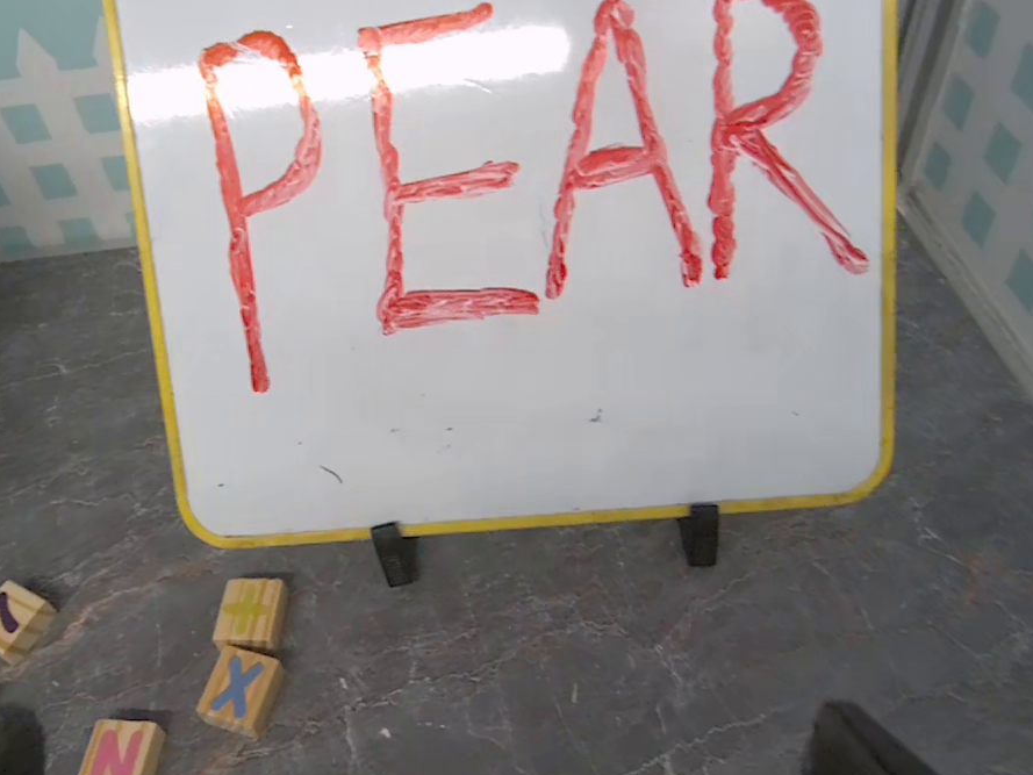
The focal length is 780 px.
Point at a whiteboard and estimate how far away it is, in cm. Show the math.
Location: (423, 380)
Edges: (142, 252), (893, 163)
Apparent size = sqrt((893 - 142)^2 + (252 - 163)^2) = 756 px
Physical size: about 35.3 cm
Depth = focal length * physical size / apparent size = 780 * 35.3 / 756 = 36.4 cm
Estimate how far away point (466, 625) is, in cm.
38.5
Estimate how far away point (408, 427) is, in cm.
38.8
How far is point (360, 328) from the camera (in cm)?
38.1
